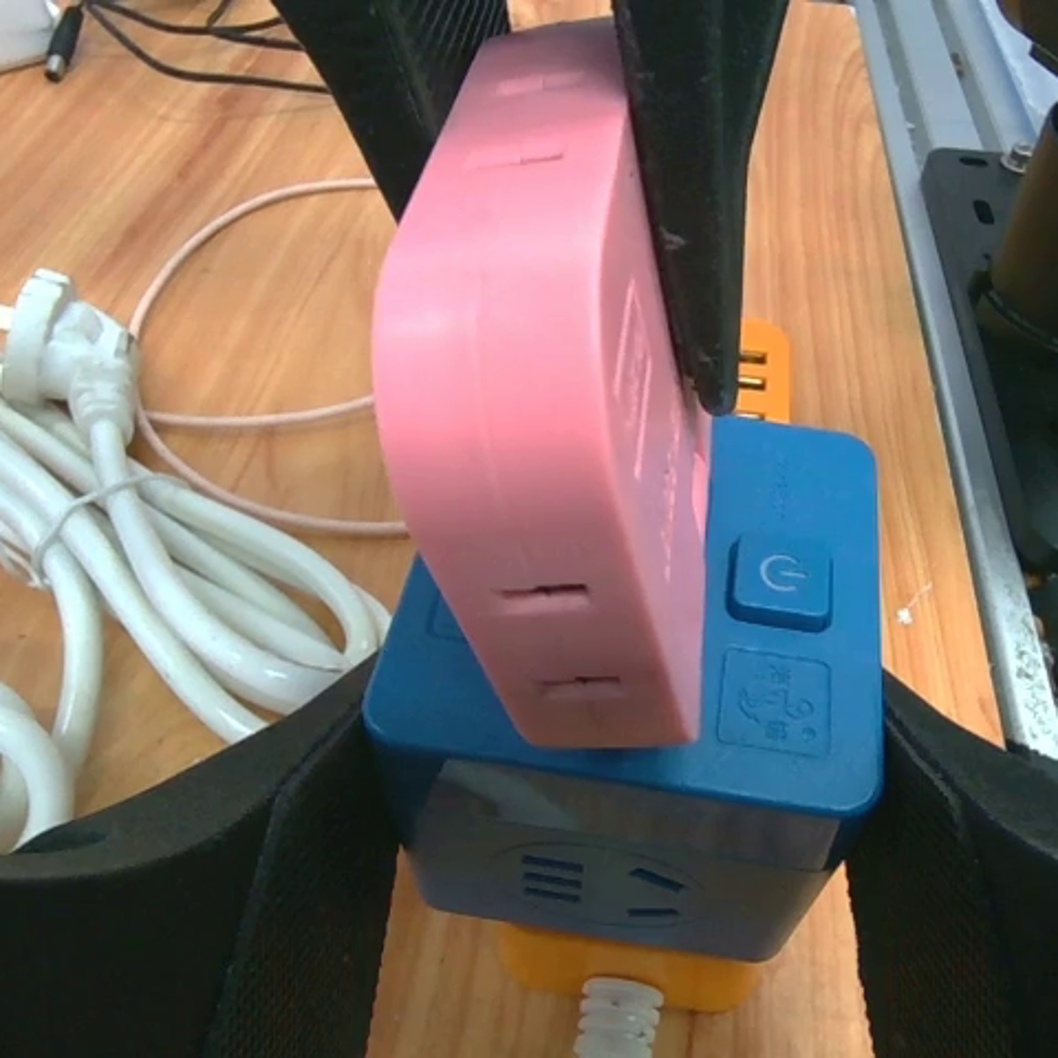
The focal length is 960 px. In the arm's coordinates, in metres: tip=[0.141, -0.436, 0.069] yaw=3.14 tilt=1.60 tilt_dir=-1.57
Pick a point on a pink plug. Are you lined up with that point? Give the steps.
Pink plug: pixel (543, 424)
Going straight down, the gripper lands at: (629, 657)
Offset right in the image ~ -0.008 m
Offset up in the image ~ -0.038 m, after correcting for the viewing angle (in raw pixels, the point is above the landing spot)
Image right, in the arm's axes = (cos(yaw), sin(yaw)) = (cos(3.14), sin(3.14)) = (-1.000, 0.002)
Image up, in the arm's axes = (-sin(yaw), cos(yaw)) = (-0.002, -1.000)
Move = offset right * image right + offset up * image up = -0.008 * (-1.000, 0.002) + (-0.038) * (-0.002, -1.000) = (0.008, 0.038) m
Target = tip + move = (0.141, -0.436) + (0.008, 0.038) = (0.149, -0.398) m
Length of the move = sqrt(0.008**2 + 0.038**2) = 0.039 m
Lined up (within 0.02 m)? 0.039 >= 0.02, so no
